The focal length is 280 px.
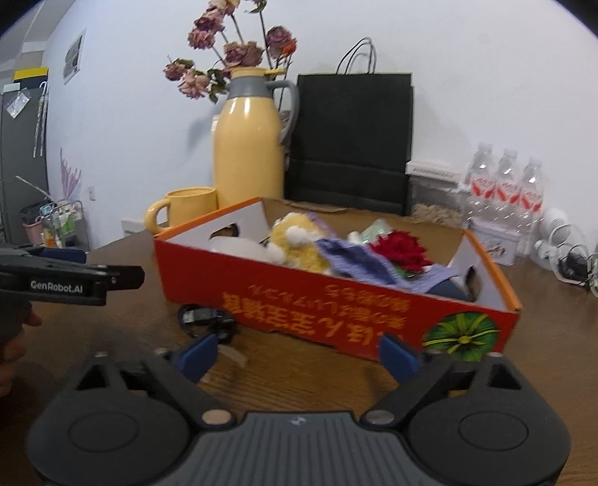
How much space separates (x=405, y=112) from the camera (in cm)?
42.7

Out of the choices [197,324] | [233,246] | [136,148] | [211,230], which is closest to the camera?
[197,324]

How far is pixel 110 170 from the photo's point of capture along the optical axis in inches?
42.44

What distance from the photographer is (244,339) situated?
0.756 ft

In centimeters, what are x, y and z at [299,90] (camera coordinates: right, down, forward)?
(0.0, -38.9, 51.4)

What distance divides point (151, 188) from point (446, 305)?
1.123 meters

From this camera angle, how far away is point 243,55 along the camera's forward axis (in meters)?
0.427

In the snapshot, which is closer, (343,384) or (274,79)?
(343,384)

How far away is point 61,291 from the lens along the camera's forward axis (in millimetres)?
125

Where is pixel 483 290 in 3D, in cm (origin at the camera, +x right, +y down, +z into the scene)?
(17.8, 2.0, 22.7)

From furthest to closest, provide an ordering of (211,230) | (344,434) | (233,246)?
(211,230) → (233,246) → (344,434)

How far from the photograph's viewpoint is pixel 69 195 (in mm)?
1417

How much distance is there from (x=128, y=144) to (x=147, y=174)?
209 millimetres

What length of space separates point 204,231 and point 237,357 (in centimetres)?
17.2

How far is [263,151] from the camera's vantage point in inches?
18.12

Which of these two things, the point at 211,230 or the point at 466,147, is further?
the point at 466,147

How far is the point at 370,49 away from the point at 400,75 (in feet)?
0.598

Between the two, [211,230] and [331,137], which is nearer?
[211,230]

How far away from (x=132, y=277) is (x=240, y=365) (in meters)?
0.109

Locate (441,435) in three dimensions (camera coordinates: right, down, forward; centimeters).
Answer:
(3.0, 3.5, 4.6)

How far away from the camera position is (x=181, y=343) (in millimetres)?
219

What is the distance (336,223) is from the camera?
411 millimetres

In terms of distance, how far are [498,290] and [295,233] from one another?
18.9cm
